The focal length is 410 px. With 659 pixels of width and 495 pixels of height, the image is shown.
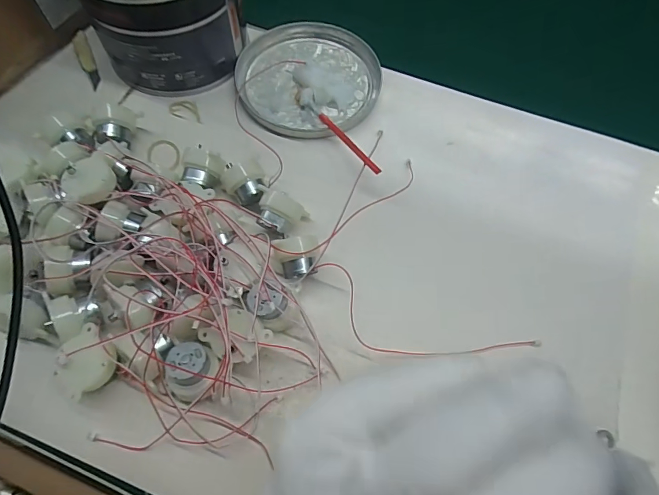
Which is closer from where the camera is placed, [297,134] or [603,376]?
[603,376]

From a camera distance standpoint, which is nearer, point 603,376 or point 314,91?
point 603,376

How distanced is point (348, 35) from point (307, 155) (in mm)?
146

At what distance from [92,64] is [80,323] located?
0.260 m

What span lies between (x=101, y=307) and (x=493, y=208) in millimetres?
297

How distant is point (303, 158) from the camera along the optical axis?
1.122 feet

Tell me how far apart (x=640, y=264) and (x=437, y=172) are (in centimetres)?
17.0

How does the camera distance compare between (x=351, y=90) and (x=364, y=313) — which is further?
(x=351, y=90)

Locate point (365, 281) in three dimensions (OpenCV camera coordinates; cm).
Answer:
(2.7, 2.5, 30.2)

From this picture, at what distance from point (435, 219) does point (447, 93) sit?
0.131m

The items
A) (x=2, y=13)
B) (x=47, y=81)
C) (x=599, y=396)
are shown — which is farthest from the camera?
(x=47, y=81)

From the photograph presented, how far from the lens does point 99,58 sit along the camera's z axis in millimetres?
383

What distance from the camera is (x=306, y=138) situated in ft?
1.150

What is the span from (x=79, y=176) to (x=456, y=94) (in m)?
0.315

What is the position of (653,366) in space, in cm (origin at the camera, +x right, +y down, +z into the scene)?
(22.1, 8.1, 28.0)

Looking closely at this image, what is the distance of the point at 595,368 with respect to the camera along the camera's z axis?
0.916ft

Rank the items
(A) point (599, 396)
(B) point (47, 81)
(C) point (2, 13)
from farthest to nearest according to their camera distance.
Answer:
(B) point (47, 81), (C) point (2, 13), (A) point (599, 396)

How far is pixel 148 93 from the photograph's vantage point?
0.369 metres

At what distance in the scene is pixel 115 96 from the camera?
36.0 cm

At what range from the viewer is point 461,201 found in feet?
1.100

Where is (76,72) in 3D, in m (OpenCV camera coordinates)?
(-0.230, -0.159, 0.373)

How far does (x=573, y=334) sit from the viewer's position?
28.9cm

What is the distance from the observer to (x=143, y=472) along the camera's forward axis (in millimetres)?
287
